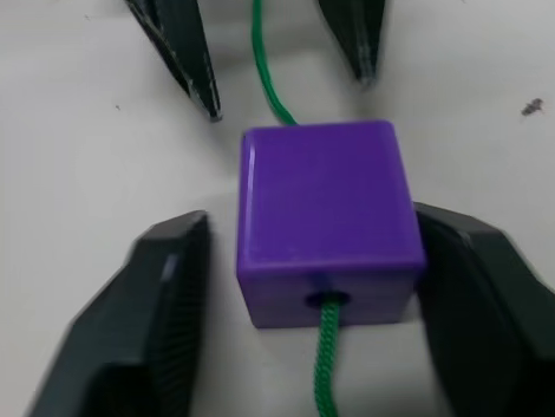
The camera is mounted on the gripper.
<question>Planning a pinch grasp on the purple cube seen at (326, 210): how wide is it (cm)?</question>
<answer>3.2</answer>
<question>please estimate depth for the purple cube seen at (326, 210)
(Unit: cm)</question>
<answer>8.4</answer>
